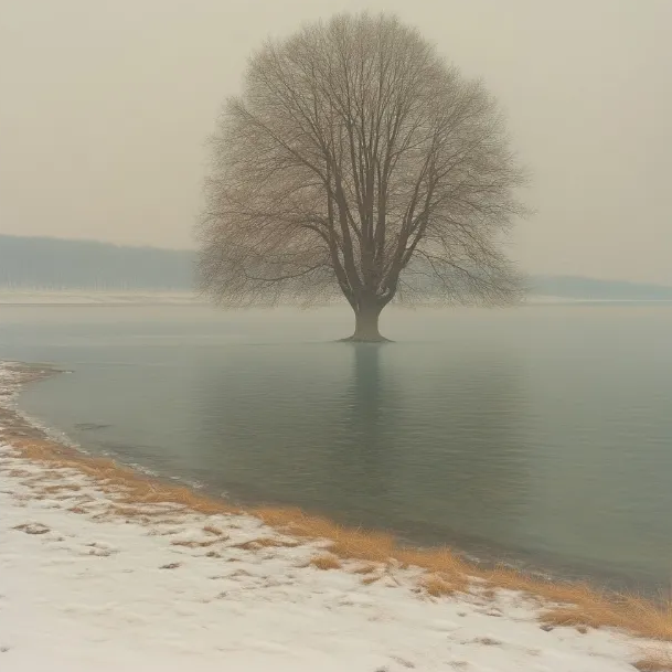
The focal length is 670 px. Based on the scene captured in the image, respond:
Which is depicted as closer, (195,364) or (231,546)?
(231,546)

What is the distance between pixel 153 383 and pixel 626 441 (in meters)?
14.8

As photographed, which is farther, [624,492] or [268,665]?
[624,492]

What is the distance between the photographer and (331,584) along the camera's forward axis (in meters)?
5.93

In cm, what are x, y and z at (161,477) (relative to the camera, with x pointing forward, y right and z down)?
(1038, -268, 217)

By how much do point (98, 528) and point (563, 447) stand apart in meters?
8.57

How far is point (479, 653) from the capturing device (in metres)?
4.64

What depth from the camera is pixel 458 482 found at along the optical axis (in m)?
10.1

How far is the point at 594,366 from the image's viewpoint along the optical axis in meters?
28.1

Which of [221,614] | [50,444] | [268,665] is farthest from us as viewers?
[50,444]

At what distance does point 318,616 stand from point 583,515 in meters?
4.72

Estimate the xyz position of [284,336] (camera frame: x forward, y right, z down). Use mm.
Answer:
(53037, -4078, -6)

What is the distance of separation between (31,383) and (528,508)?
18099mm

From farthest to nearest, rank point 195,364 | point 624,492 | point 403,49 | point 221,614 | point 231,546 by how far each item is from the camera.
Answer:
point 403,49 → point 195,364 → point 624,492 → point 231,546 → point 221,614

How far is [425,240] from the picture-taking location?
35.3 m

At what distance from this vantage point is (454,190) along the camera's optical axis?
3352cm

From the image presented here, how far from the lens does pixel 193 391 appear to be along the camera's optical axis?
67.0 ft

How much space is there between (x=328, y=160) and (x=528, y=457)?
24.5 m

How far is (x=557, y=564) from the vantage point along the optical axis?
7032mm

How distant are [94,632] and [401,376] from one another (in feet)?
64.5

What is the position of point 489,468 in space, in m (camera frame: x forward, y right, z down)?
(10.96, 2.49, 2.15)

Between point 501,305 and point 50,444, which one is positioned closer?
point 50,444

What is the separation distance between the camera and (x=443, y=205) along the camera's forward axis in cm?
3403
